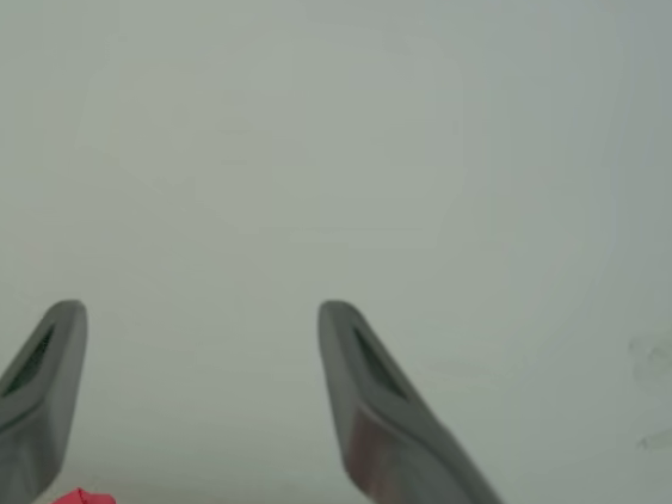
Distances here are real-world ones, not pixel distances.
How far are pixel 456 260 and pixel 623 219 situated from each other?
0.14 m

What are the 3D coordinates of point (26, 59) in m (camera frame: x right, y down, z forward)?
(-0.263, -0.170, 0.468)

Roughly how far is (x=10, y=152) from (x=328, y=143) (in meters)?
0.28

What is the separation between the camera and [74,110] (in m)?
0.48

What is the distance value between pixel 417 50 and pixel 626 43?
0.554 feet

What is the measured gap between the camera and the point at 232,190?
517 millimetres

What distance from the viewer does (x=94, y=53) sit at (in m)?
0.48

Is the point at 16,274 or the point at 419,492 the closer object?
the point at 419,492

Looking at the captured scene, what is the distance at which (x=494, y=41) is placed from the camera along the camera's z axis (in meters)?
0.53

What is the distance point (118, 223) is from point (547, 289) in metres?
0.39

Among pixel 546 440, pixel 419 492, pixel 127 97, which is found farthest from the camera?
pixel 546 440

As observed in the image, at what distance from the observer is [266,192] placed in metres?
0.52

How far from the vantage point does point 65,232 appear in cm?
50.0

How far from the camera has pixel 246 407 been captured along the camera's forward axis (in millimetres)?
559

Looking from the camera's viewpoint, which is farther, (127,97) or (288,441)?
(288,441)

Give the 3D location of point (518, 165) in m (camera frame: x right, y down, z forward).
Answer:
(0.152, -0.073, 0.553)

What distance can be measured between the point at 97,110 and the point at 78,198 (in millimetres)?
80

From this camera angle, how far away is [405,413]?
8.3cm

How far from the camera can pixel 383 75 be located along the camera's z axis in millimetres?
520

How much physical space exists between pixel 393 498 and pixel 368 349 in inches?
0.95

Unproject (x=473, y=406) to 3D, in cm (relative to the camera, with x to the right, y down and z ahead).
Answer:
(12.8, 14.8, 59.3)

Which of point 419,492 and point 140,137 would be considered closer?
point 419,492

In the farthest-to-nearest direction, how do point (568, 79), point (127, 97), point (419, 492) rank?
point (568, 79) → point (127, 97) → point (419, 492)
